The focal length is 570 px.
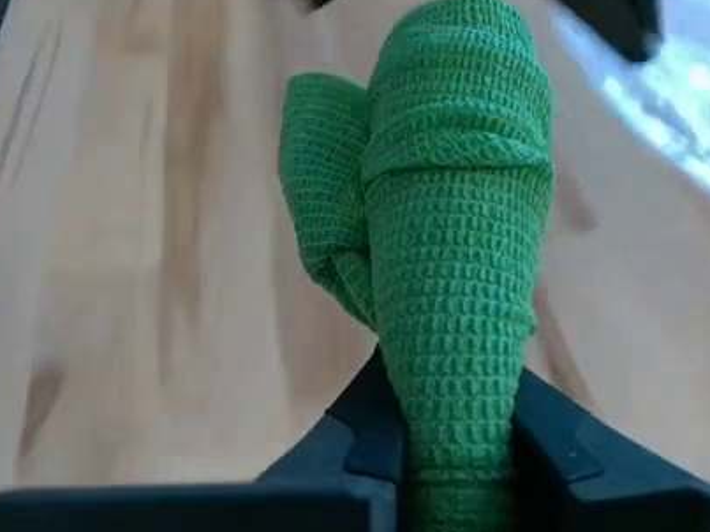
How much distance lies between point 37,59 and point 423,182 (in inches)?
12.48

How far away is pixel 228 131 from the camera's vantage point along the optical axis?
27.9cm

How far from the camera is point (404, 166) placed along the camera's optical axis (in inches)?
3.38

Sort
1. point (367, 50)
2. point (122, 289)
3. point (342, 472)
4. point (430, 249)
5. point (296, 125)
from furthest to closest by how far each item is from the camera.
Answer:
point (367, 50) > point (122, 289) > point (296, 125) > point (430, 249) > point (342, 472)

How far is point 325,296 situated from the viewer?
0.722 feet

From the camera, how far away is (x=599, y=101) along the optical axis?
276 mm

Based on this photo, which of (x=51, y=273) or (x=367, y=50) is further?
(x=367, y=50)

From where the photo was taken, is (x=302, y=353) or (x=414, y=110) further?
(x=302, y=353)

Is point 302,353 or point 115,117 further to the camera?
point 115,117

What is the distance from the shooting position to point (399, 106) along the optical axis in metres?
0.092

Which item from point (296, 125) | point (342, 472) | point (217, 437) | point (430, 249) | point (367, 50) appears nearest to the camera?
point (342, 472)

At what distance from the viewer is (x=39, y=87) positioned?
307 millimetres

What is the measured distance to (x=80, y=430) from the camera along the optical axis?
195 millimetres

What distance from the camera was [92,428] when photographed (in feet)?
0.640

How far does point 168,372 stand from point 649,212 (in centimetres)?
20.2

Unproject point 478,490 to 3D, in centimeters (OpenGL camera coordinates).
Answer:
(1.6, -2.9, -7.3)

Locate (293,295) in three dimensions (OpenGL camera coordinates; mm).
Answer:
(-23, -11, -222)

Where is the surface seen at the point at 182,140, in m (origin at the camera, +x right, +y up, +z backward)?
(-0.082, 0.060, -0.276)

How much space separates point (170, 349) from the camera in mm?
211

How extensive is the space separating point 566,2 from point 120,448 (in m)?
0.204

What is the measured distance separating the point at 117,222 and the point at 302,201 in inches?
6.73

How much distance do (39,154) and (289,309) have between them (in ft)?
0.505
